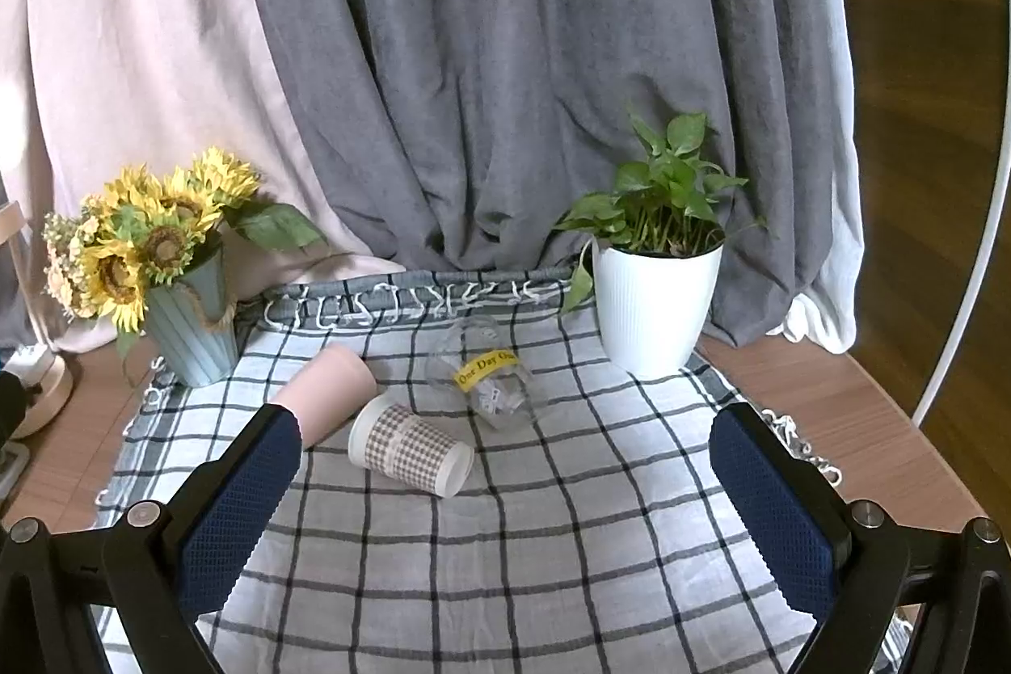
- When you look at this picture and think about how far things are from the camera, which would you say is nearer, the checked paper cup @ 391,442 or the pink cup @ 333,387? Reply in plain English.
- It's the checked paper cup.
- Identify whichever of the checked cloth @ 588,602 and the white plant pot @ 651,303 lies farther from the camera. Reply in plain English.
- The white plant pot, it's more distant.
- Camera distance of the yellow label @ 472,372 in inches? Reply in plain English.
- The yellow label @ 472,372 sits about 18.6 inches away.
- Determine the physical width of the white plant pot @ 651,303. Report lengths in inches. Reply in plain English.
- 4.8 inches, roughly.
